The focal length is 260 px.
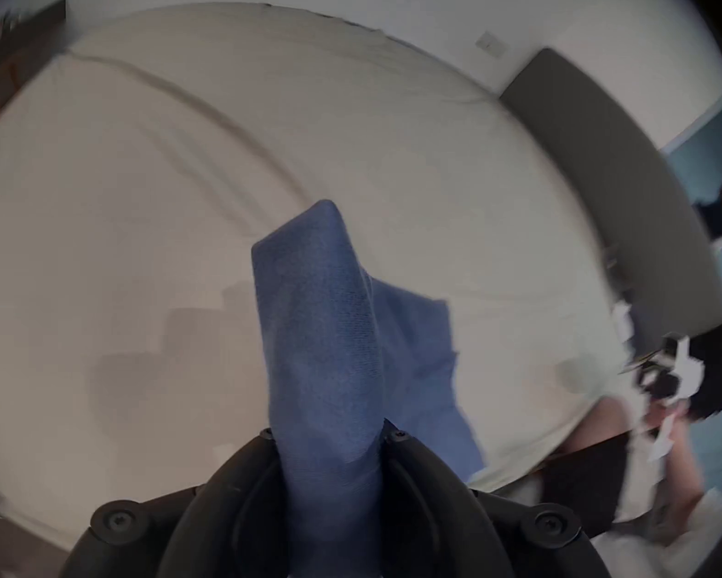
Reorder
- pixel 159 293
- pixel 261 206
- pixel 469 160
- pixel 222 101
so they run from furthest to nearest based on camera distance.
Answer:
pixel 469 160 > pixel 222 101 > pixel 261 206 > pixel 159 293

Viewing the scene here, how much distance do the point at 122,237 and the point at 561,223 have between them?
91.4 centimetres

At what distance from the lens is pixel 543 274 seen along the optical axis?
16.56 inches

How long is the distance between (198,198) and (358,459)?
0.253 meters

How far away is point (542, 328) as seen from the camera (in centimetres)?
35.6

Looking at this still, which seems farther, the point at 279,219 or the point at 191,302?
the point at 279,219

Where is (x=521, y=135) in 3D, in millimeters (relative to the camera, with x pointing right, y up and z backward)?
(684, 653, -858)

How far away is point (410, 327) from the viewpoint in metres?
0.247

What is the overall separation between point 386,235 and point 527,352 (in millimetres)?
255

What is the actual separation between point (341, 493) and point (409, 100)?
0.655 meters

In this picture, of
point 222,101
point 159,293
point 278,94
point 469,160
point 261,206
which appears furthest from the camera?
point 469,160

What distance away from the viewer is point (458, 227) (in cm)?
34.9

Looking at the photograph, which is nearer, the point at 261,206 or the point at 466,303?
the point at 261,206

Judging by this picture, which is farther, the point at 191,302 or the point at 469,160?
the point at 469,160

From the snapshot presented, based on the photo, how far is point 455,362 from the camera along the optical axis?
25.8 cm

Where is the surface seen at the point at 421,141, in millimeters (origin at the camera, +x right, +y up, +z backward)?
(111, 260, -414)

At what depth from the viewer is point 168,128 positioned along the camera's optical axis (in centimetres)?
22.5

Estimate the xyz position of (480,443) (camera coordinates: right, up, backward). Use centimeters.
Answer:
(13.5, -16.6, -23.7)

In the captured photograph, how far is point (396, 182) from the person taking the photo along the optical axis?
1.085ft

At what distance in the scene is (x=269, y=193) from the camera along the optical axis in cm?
24.5

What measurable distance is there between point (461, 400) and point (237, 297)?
0.238 m

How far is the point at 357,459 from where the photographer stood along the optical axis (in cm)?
7.5

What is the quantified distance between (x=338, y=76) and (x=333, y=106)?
0.153 m
